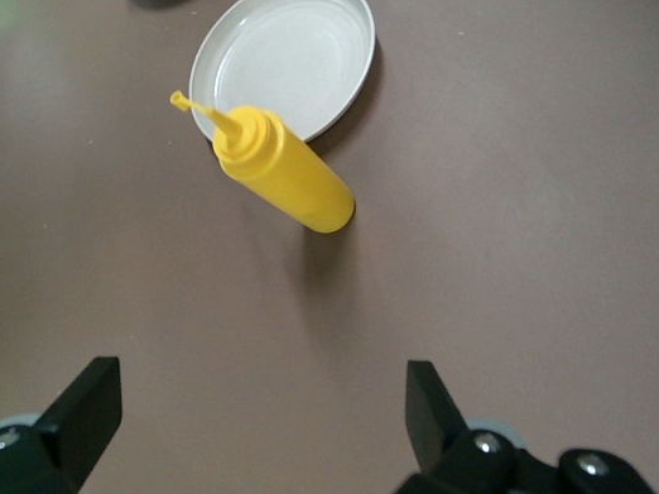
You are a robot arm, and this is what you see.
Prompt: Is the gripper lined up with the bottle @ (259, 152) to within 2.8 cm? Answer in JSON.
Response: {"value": false}

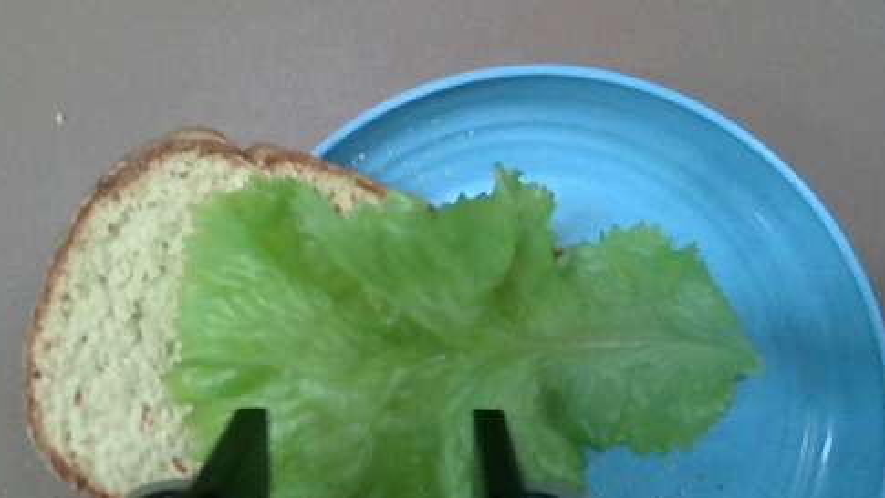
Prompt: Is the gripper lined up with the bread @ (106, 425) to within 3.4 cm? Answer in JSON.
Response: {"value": false}

